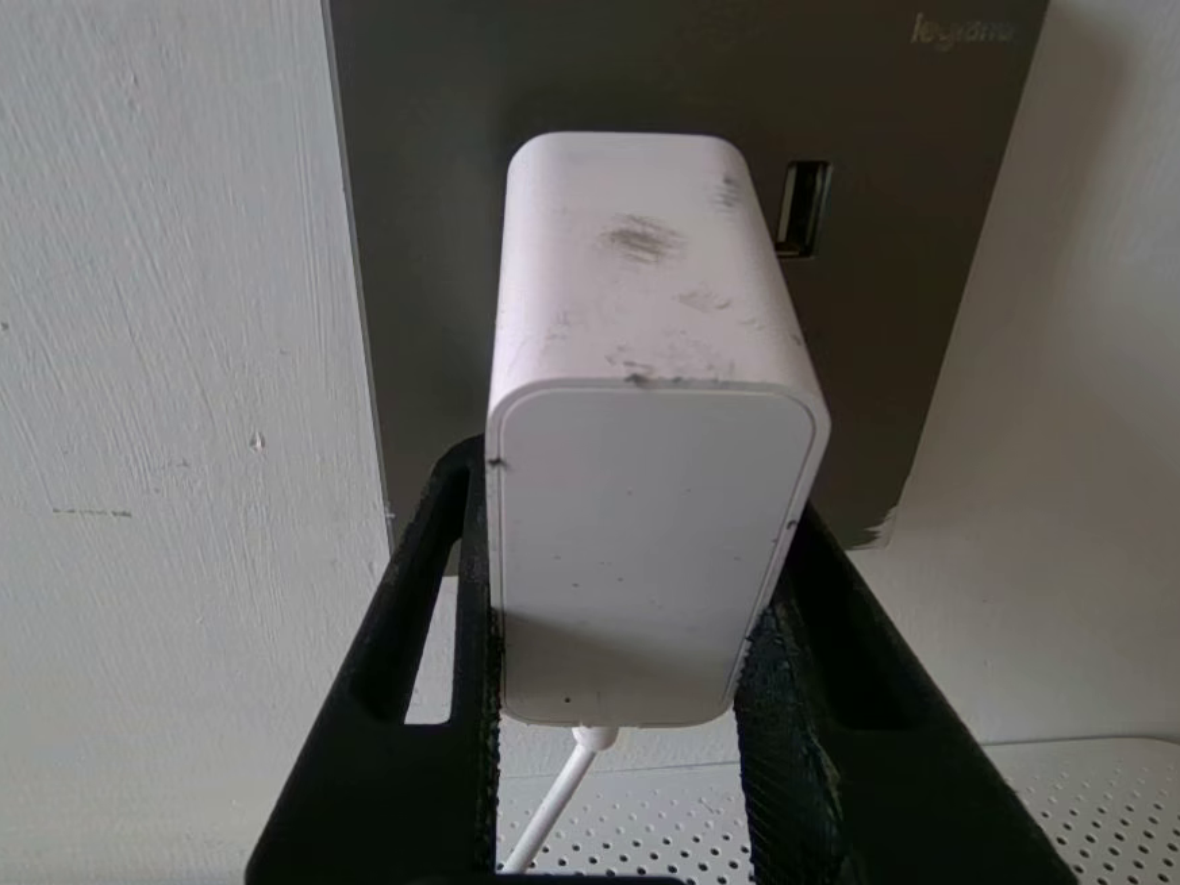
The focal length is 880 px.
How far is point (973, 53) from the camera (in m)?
0.112
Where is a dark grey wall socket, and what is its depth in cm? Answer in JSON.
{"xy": [856, 89], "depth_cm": 11.4}
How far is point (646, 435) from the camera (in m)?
0.082
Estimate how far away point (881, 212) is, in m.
0.124
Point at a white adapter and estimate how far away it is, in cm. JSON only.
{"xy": [657, 416], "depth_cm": 8.1}
